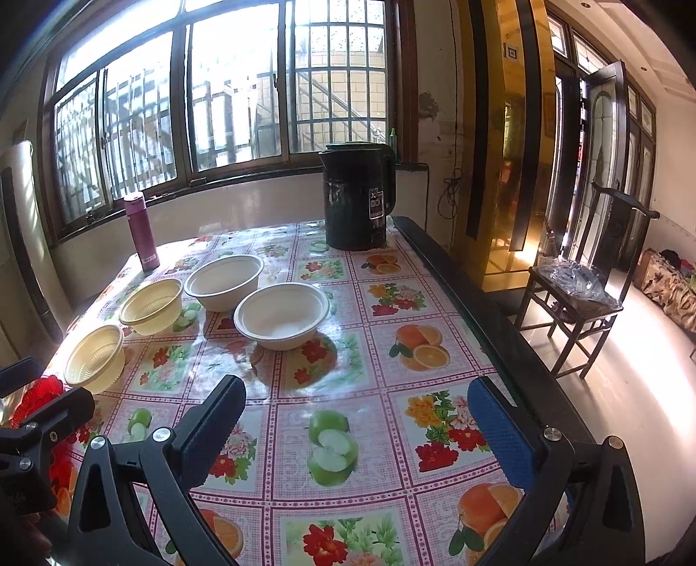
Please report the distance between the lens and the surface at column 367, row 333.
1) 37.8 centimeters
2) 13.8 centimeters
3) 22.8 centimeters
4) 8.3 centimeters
1)
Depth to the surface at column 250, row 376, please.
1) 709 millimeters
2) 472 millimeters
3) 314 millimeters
3)
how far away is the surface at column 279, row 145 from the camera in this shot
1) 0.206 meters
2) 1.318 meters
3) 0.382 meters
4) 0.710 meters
2)
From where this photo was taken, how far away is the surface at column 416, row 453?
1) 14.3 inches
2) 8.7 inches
2)
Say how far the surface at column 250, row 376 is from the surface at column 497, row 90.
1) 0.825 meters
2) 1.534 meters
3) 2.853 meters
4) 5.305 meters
2)
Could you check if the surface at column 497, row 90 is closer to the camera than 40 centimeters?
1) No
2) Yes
1)
